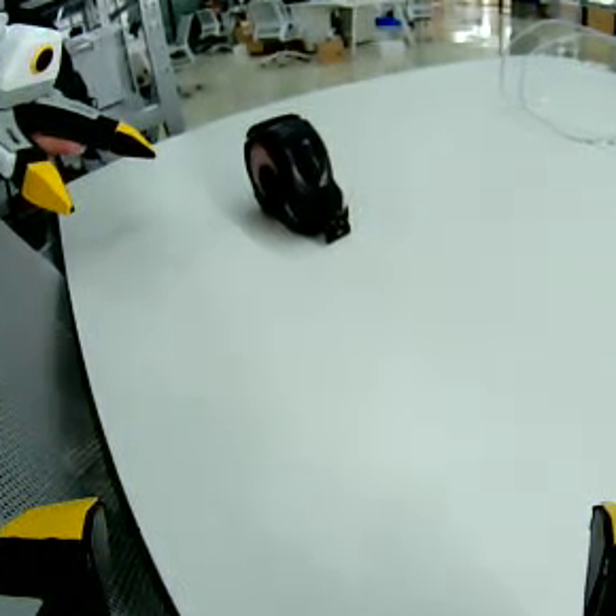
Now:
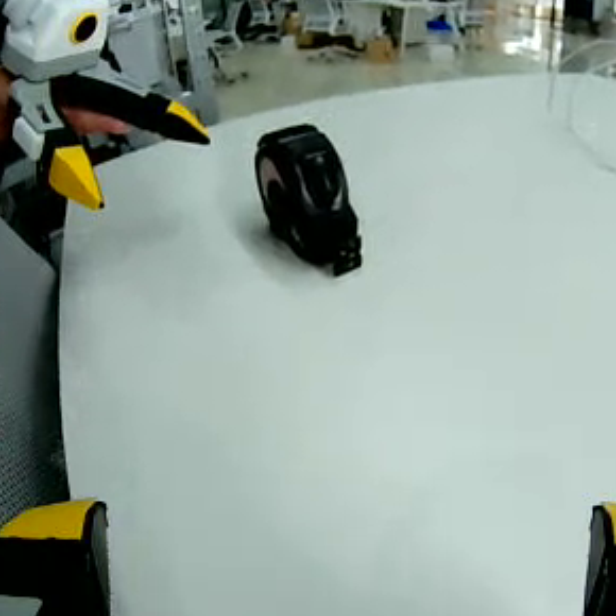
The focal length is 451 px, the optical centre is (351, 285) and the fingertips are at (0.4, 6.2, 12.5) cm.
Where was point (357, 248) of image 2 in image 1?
[345, 216]
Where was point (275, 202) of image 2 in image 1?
[266, 185]
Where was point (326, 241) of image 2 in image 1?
[315, 214]
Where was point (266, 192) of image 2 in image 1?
[257, 176]
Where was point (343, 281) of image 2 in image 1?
[334, 250]
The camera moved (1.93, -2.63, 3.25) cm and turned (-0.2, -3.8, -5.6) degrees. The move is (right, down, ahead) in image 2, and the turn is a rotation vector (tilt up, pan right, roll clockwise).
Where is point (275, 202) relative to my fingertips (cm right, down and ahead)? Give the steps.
In image 1: (266, 185)
Lens distortion: small
With the camera's turn undone = (266, 185) rotated by (0.2, 3.8, 5.6) degrees = (307, 178)
Parallax in x = 307 - 275 = 32 px
Pixels from centre = 307 - 351 = -44 px
Depth = (focal length * move right - pixels from centre * move ahead) / parallax = (451 * 1.93 - (-44) * 3.25) / 32 = (870.43 - (-143)) / 32 = 1013.43 / 32 = 31.7 cm
Right of the camera: about -5.5 cm
Down from the camera: about -6.0 cm
Offset = (right, down, depth) - fingertips = (-5.5, -6.0, 31.7) - (0.4, 6.2, 12.5) = (-5.9, -12.2, 19.2) cm
Between the fingers? no
